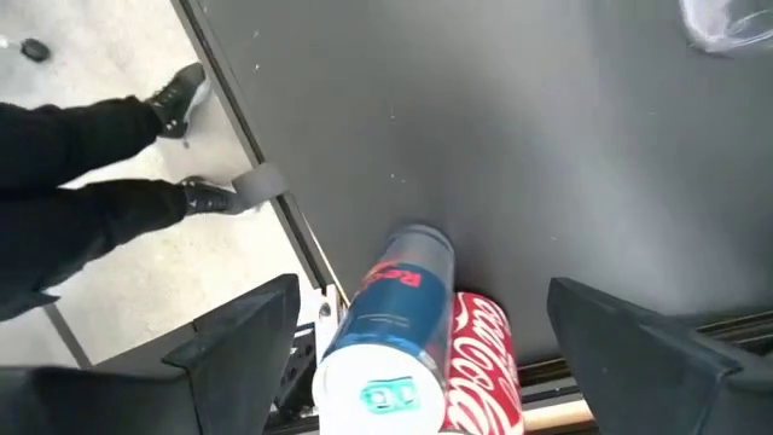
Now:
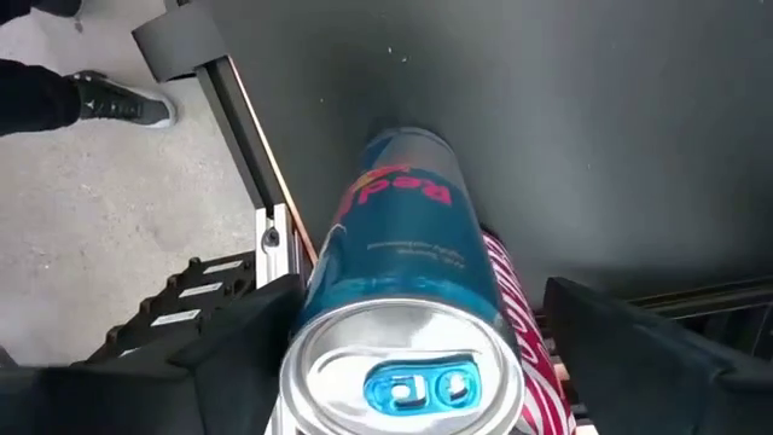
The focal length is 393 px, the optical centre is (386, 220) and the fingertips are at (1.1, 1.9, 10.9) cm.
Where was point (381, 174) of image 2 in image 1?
[380, 268]
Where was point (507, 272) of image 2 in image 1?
[492, 327]
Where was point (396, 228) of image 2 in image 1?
[377, 305]
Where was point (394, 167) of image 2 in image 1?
[389, 262]
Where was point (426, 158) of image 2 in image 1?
[415, 253]
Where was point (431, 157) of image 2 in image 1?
[419, 251]
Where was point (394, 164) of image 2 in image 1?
[390, 260]
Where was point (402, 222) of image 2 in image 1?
[382, 301]
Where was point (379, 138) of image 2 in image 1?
[394, 234]
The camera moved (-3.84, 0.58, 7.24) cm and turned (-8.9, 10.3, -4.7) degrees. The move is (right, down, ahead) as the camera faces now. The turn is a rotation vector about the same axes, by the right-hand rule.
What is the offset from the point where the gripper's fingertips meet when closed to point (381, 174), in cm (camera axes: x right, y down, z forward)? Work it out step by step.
Match in image 1: (380, 268)
Lens distortion: small
With the camera's turn undone = (380, 268) rotated by (8.9, -10.3, 4.7) degrees = (307, 203)
Parallax in x = 307 − 381 = -74 px
Pixels from centre = 307 − 386 = -79 px
Depth = (focal length × move right − pixels from centre × move ahead) / parallax = (393 × (-3.84) − (-79) × 7.24) / (-74) = (-1509.12 − (-571.96)) / (-74) = -937.16 / (-74) = 12.7 cm
Right of the camera = (x − centre x) × depth / focal length = (381 − 386) × 12.7 / 393 = -0.2 cm
Down from the camera = (y − centre y) × depth / focal length = (174 − 220) × 12.7 / 393 = -1.5 cm
Offset = (right, down, depth) − fingertips = (-0.2, -1.5, 12.7) − (1.1, 1.9, 10.9) = (-1.3, -3.4, 1.8) cm
Is that point where the fingertips would close? no
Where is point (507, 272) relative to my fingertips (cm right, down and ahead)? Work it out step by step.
Match in image 1: (492, 327)
Lens distortion: small
With the camera's turn undone = (492, 327) rotated by (8.9, -10.3, 4.7) degrees = (411, 266)
Parallax in x = 411 − 507 = -96 px
Pixels from centre = 411 − 386 = 25 px
Depth = (focal length × move right − pixels from centre × move ahead) / parallax = (393 × (-3.84) − 25 × 7.24) / (-96) = (-1509.12 − 181) / (-96) = -1690.12 / (-96) = 17.6 cm
Right of the camera = (x − centre x) × depth / focal length = (507 − 386) × 17.6 / 393 = 5.4 cm
Down from the camera = (y − centre y) × depth / focal length = (272 − 220) × 17.6 / 393 = 2.3 cm
Offset = (right, down, depth) − fingertips = (5.4, 2.3, 17.6) − (1.1, 1.9, 10.9) = (4.3, 0.4, 6.7) cm
Is that point where the fingertips would close? no
